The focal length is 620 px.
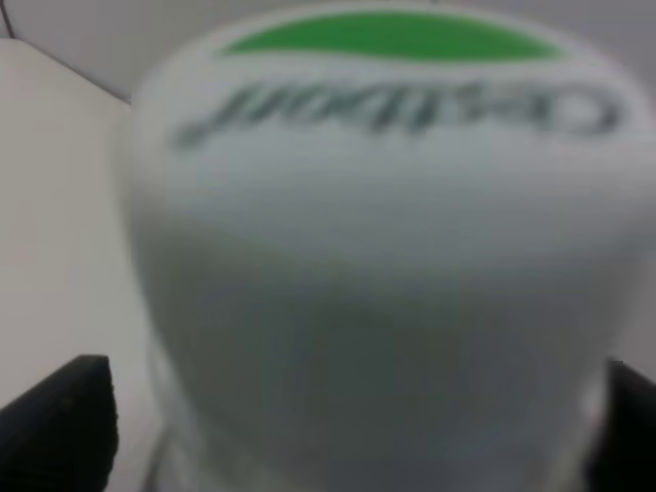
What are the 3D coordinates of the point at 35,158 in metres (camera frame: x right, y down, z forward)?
(-0.164, -0.052, 0.353)

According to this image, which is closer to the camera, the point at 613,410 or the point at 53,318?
the point at 613,410

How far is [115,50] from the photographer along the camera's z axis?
39.6cm

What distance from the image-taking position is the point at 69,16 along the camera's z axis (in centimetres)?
41.5

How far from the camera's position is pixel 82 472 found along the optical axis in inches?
4.09

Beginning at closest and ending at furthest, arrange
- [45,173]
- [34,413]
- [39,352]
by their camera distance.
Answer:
[34,413], [39,352], [45,173]

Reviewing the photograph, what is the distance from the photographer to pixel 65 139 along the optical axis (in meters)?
0.37

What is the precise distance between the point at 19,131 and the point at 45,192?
74 mm

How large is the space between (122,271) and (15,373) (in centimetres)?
6.5

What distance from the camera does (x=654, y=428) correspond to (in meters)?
0.09

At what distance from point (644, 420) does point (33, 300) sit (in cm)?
24.2

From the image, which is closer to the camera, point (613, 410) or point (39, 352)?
point (613, 410)

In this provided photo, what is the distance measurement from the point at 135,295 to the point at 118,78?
0.20 meters

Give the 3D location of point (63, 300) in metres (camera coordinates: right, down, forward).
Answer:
(-0.112, 0.022, 0.265)

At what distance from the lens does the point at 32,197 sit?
0.32 metres

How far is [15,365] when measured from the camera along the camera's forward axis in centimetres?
23.7

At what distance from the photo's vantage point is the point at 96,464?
11.0 cm

